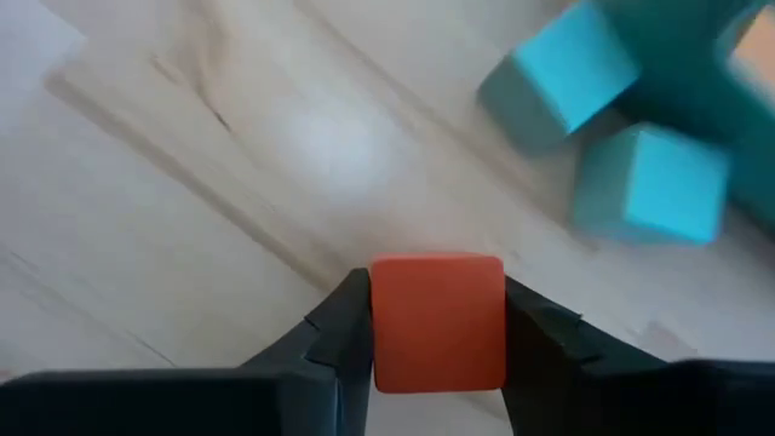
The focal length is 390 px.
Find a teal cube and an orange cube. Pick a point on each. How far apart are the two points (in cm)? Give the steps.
Teal cube: at (649, 199), depth ≈ 11.1 cm
Orange cube: at (437, 290), depth ≈ 8.5 cm
Offset in the image plane ≈ 6.8 cm
Depth offset = 11.1 - 8.5 = 2.6 cm
Total distance = √(offset in the image plane² + depth offset²) = √(6.8² + 2.6²) = 7.3 cm
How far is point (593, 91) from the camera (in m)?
0.11
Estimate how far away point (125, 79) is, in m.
0.13
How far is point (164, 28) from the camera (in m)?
0.13
